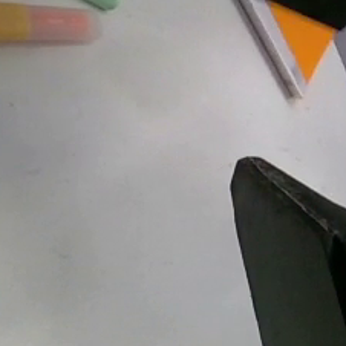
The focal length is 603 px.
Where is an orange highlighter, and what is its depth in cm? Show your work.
Location: (26, 22)
Edges: (26, 43), (27, 5)
Span in the image = sqrt((27 - 26)^2 + (43 - 5)^2) = 38 px
Physical span ≈ 2.4 cm
Depth = focal length * physical span / span in the image = 603 * 2.4 / 38 = 38.1 cm
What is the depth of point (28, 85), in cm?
38.6
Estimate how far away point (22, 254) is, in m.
0.34
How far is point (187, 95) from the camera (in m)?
0.50
